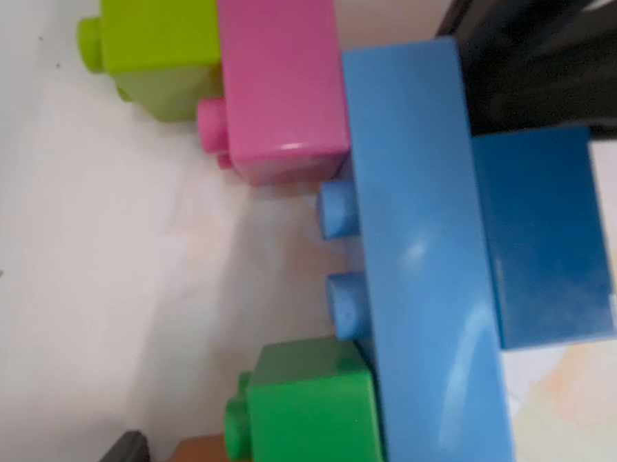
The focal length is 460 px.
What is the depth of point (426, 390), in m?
0.07
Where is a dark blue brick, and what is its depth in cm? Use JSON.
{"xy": [546, 239], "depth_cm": 7.5}
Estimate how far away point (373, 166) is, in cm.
7.6
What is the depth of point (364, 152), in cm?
7.7
